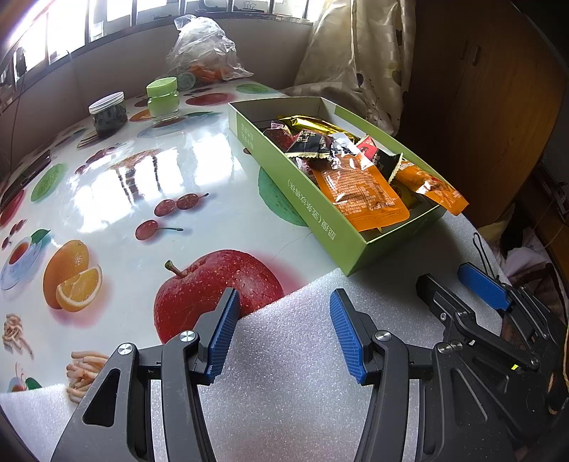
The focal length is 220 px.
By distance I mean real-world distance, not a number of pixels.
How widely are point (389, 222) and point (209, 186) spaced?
0.148 metres

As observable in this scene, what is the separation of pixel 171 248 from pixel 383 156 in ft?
0.585

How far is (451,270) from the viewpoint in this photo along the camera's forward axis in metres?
0.147

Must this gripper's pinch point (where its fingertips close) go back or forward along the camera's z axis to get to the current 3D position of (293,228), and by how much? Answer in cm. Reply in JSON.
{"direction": "forward", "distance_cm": 3.2}

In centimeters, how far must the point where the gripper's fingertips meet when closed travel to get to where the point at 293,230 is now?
5.1

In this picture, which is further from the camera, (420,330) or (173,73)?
(173,73)

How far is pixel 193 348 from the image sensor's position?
0.070 meters

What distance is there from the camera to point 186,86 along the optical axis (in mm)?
383

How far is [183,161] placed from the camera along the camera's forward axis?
0.662 ft

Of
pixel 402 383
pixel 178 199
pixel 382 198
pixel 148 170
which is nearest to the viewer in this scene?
pixel 402 383

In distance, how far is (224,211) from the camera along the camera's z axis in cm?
16.6

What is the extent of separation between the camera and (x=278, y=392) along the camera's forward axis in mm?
91

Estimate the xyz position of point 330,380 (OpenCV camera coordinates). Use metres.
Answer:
(0.025, 0.075, 0.096)

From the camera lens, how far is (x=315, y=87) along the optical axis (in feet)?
1.758

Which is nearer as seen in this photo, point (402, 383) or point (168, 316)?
point (402, 383)

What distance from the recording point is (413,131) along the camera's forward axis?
0.693 meters

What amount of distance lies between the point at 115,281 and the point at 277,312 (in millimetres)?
115

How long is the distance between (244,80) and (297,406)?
599 millimetres

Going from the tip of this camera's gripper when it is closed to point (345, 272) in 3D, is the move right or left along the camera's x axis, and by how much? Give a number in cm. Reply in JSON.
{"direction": "right", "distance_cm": 4.1}

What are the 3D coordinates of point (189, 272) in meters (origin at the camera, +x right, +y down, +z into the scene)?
(-0.060, 0.022, 0.132)

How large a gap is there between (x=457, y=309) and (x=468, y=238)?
0.133 meters

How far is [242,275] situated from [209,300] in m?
0.027

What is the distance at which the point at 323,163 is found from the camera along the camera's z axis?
0.538ft

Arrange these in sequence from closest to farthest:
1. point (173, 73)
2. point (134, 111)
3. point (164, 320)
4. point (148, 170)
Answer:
point (164, 320) → point (148, 170) → point (134, 111) → point (173, 73)

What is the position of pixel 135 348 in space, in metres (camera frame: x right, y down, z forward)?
(-0.056, 0.042, 0.062)

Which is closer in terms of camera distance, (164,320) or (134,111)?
(164,320)

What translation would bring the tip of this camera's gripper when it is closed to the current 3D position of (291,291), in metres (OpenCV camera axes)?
(0.006, -0.002, 0.002)
